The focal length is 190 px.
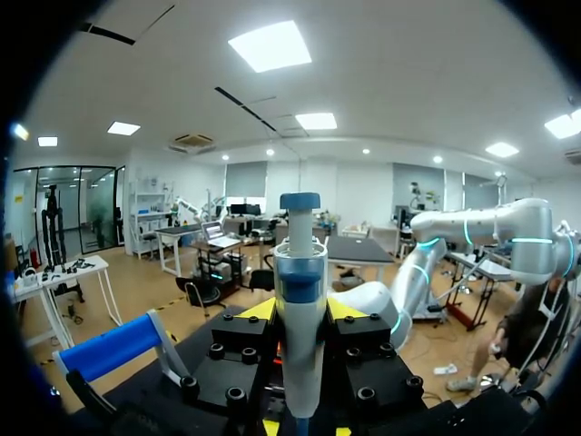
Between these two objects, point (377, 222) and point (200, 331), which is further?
point (377, 222)

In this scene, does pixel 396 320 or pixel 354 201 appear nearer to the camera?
pixel 396 320

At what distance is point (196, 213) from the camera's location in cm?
262.3

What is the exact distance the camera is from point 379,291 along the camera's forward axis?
0.345m

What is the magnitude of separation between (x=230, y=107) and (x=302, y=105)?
1059mm

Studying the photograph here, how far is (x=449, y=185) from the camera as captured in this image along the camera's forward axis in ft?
14.191

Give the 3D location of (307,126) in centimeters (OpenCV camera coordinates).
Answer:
(13.2, -173.1, 300.8)

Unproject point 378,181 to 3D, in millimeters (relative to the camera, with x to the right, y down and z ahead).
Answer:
(2148, -1258, 4881)

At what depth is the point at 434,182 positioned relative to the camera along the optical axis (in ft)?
14.580

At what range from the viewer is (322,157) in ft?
16.625

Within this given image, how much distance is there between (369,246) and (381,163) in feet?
11.533

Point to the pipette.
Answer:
[299,299]

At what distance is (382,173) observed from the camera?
4823mm

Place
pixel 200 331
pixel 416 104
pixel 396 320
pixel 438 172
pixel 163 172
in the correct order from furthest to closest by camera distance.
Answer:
pixel 438 172 → pixel 163 172 → pixel 416 104 → pixel 200 331 → pixel 396 320

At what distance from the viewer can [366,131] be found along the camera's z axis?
3.054 meters

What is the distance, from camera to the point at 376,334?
6.4 centimetres

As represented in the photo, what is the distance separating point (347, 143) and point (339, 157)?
52.90 inches

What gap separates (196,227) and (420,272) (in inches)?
140.70
